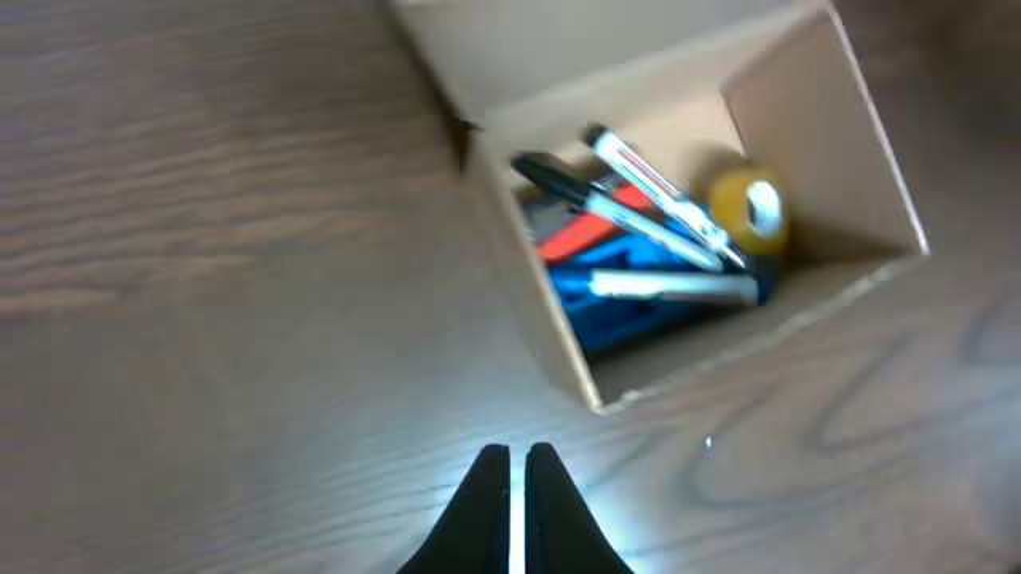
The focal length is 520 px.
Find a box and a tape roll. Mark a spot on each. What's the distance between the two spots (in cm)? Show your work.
Box: at (654, 58), depth ≈ 23.6 cm
Tape roll: at (745, 200), depth ≈ 30.5 cm
Offset across the image ≈ 9.0 cm
Depth offset = 30.5 - 23.6 = 6.9 cm
Straight-line distance = √(offset across the image² + depth offset²) = √(9.0² + 6.9²) = 11.3 cm
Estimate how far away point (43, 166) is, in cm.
28.5
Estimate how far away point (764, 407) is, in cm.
34.6
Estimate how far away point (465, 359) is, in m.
0.317
